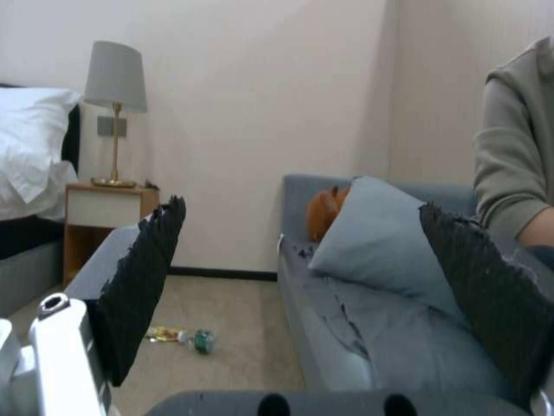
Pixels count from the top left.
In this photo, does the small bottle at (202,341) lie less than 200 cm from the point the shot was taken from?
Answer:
Yep.
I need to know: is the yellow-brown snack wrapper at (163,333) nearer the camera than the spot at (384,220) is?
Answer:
Nope.
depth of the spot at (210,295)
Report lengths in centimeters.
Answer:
166.7 cm.
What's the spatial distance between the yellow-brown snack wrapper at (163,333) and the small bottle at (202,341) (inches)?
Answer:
8.7 in.
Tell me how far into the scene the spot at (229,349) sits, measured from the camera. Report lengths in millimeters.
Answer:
1179 mm.
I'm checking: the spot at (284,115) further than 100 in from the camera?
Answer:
Nope.
